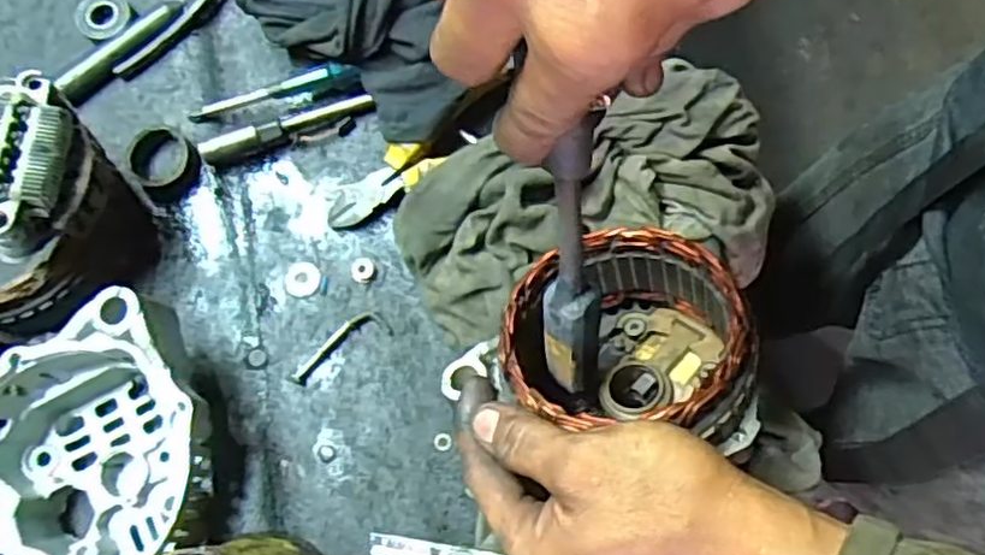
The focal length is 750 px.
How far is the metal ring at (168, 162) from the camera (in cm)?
45.6
